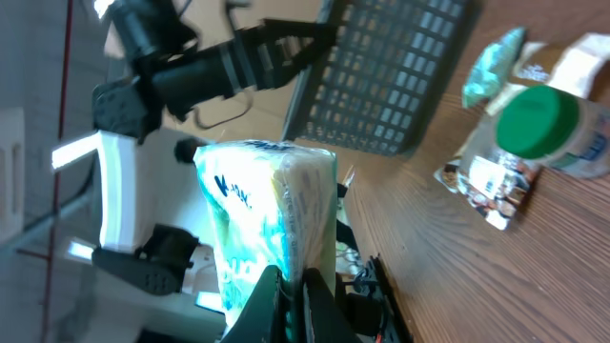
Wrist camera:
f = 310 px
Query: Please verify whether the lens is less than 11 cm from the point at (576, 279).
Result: no
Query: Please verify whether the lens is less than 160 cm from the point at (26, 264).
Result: no
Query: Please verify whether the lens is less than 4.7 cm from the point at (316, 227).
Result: no
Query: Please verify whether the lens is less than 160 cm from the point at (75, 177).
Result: no
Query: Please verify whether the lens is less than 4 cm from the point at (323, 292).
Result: no
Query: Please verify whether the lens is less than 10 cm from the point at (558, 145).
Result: no
